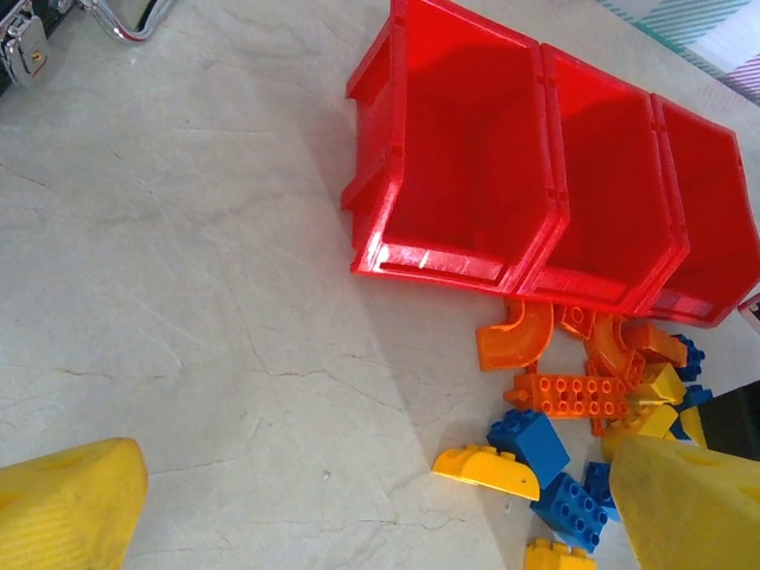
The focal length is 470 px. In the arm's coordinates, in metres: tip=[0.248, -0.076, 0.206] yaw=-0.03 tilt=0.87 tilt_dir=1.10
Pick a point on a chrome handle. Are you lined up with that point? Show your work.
Chrome handle: at (120, 29)
Where the gripper would land if lowered straight down: (219, 446)
Error right in the image ≈ -0.082 m
Error up in the image ≈ 0.230 m
Image right, in the arm's axes = (cos(yaw), sin(yaw)) = (cos(-0.03), sin(-0.03)) = (1.000, -0.030)
Image up, in the arm's axes = (-sin(yaw), cos(yaw)) = (0.030, 1.000)
Move = error right * image right + error up * image up = -0.082 * (1.000, -0.030) + 0.230 * (0.030, 1.000) = (-0.075, 0.232) m
Target = tip + move = (0.248, -0.076) + (-0.075, 0.232) = (0.173, 0.156) m
Distance to move = sqrt((-0.075)^2 + 0.232^2) = 0.244 m
Lined up (within 0.02 m)? 0.244 >= 0.02, so no
